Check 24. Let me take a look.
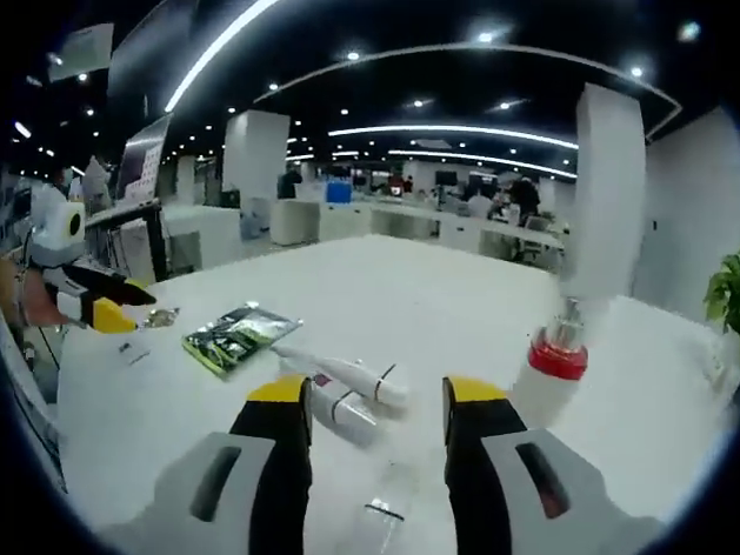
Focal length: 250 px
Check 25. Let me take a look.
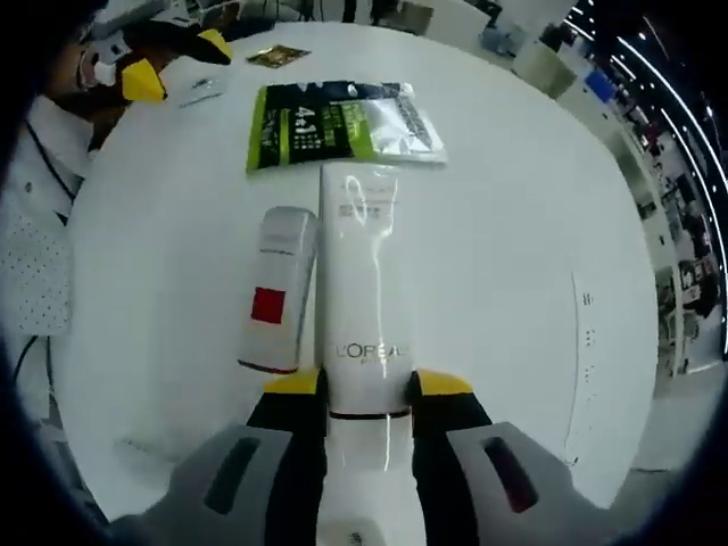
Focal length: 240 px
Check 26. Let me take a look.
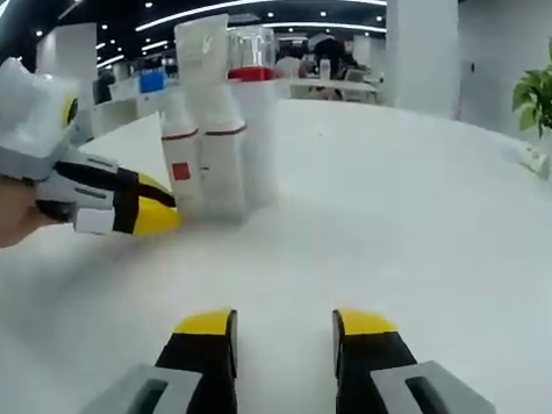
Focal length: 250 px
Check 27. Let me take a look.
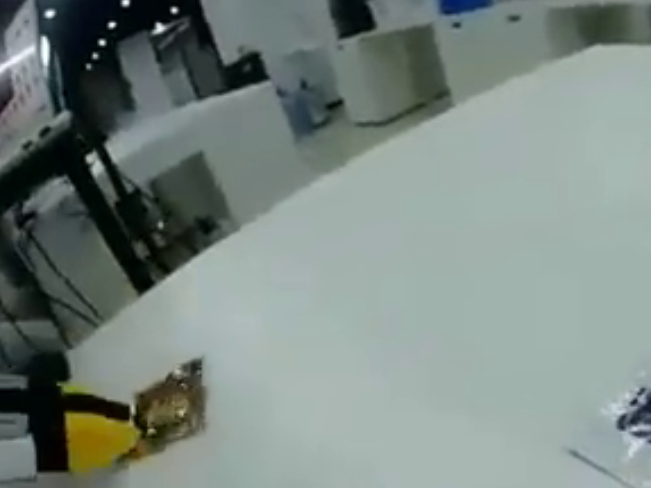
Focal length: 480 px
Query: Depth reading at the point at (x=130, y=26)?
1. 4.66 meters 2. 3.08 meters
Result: 1
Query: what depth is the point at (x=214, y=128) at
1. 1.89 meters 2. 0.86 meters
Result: 1
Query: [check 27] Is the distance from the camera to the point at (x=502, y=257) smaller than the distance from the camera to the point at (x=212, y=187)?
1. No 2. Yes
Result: 2
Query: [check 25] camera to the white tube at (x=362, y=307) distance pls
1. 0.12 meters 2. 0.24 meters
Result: 1
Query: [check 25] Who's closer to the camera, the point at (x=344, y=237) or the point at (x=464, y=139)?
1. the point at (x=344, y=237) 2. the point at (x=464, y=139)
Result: 1
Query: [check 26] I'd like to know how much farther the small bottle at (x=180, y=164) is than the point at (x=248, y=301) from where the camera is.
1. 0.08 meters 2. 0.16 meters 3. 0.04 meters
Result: 3
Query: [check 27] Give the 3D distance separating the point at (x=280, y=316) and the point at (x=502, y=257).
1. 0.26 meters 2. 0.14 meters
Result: 2
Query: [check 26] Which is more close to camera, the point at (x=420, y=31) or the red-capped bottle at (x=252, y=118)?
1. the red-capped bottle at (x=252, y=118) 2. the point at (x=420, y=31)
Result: 1
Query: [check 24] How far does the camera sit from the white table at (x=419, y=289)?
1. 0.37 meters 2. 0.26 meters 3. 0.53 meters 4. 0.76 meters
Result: 3
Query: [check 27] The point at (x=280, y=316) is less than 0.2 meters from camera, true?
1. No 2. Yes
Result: 1
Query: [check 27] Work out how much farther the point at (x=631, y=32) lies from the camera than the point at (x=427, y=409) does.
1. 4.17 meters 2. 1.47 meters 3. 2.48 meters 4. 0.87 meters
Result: 3
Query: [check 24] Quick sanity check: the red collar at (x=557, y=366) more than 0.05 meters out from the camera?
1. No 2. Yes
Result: 2
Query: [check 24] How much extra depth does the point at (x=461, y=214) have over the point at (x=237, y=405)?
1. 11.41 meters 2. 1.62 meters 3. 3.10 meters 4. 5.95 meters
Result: 3
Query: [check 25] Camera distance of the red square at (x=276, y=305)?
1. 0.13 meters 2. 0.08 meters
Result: 1
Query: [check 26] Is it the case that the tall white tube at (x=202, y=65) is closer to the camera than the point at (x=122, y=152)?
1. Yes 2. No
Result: 1
